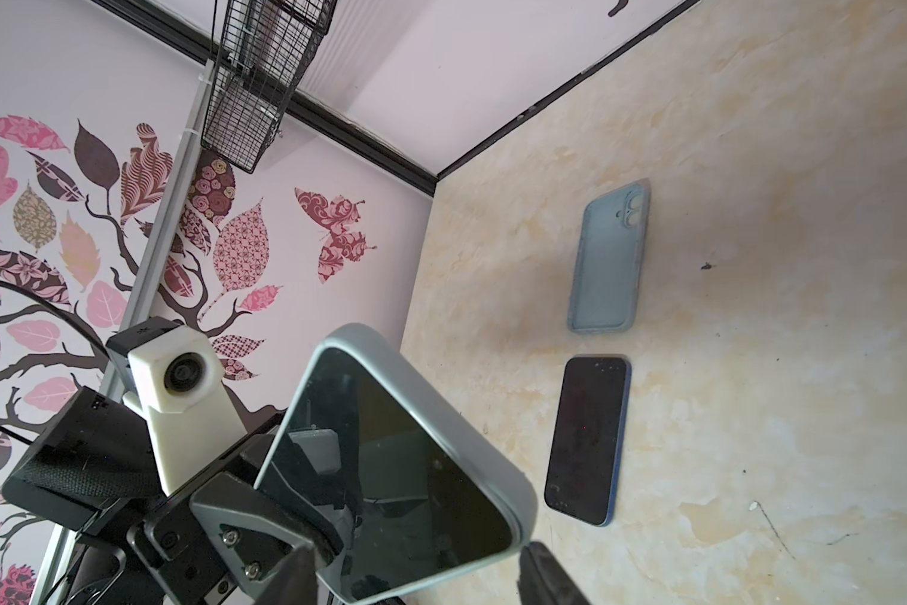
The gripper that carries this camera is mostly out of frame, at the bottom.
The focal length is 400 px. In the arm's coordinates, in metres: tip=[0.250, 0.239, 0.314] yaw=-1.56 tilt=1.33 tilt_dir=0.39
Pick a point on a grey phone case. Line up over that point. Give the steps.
Grey phone case: at (455, 436)
Where the gripper would land: (493, 574)
Gap right in the picture ≈ 0.017 m, after correcting for the viewing angle (in raw pixels, the point is left of the landing spot)
Gap up in the picture ≈ 0.024 m
Picture right, in the arm's axes = (cos(yaw), sin(yaw)) = (cos(-1.56), sin(-1.56)) = (0.011, -1.000)
Picture up, in the arm's axes = (-sin(yaw), cos(yaw)) = (1.000, 0.011)
Move = gap right × picture right + gap up × picture up = 0.017 × (0.011, -1.000) + 0.024 × (1.000, 0.011) = (0.024, -0.017) m
New position = tip + move = (0.250, 0.239) + (0.024, -0.017) = (0.274, 0.222) m
Length of the move = √(0.024² + (-0.017)²) = 0.029 m
Lined up to begin with (within 0.02 m)? 0.029 ≥ 0.02, so no
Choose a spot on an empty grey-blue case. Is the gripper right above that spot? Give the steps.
Empty grey-blue case: at (607, 261)
Where the gripper would land: (493, 574)
Gap right in the picture ≈ -0.047 m, after correcting for the viewing angle (in raw pixels, the point is right of the landing spot)
Gap up in the picture ≈ 0.305 m
Picture right, in the arm's axes = (cos(yaw), sin(yaw)) = (cos(-1.56), sin(-1.56)) = (0.011, -1.000)
Picture up, in the arm's axes = (-sin(yaw), cos(yaw)) = (1.000, 0.011)
Move = gap right × picture right + gap up × picture up = -0.047 × (0.011, -1.000) + 0.305 × (1.000, 0.011) = (0.304, 0.050) m
New position = tip + move = (0.250, 0.239) + (0.304, 0.050) = (0.554, 0.289) m
Length of the move = √(0.304² + 0.050²) = 0.308 m
Lined up (within 0.02 m)? 0.308 ≥ 0.02, so no
